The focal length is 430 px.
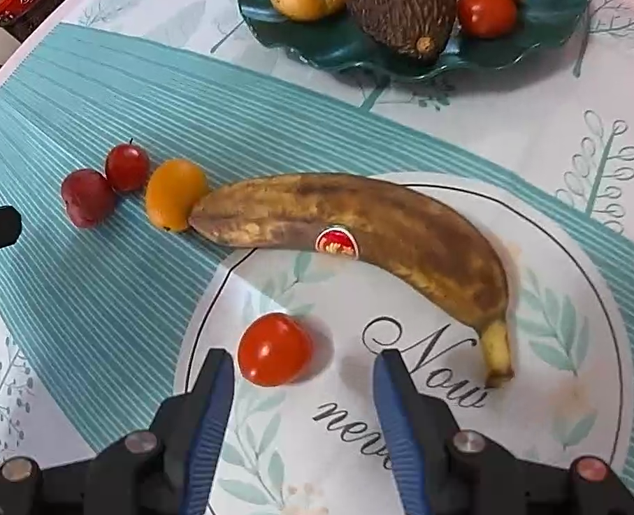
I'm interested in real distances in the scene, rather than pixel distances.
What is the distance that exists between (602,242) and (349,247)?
12.0cm

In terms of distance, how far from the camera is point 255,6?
0.25m

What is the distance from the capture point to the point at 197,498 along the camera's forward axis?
0.07 meters

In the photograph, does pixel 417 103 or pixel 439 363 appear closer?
pixel 439 363

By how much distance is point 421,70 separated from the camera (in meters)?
0.20

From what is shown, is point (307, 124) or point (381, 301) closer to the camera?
point (381, 301)

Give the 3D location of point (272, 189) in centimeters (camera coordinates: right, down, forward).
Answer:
(-1.8, -2.8, 17.5)

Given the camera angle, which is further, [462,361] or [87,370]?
[87,370]

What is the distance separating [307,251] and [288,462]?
3.71 inches

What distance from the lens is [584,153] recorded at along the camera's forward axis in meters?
0.18

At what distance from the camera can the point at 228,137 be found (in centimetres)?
23.4

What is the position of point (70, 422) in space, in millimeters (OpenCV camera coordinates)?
(-130, 89, 189)

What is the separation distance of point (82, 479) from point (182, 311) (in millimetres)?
132

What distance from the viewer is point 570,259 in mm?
167

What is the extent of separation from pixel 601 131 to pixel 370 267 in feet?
0.49

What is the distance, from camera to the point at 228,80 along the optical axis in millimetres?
253

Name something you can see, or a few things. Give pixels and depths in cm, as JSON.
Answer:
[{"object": "tomato", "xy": [275, 349], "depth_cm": 16.1}, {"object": "banana", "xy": [358, 237], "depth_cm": 16.3}]

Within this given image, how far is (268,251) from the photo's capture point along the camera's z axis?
7.90 inches
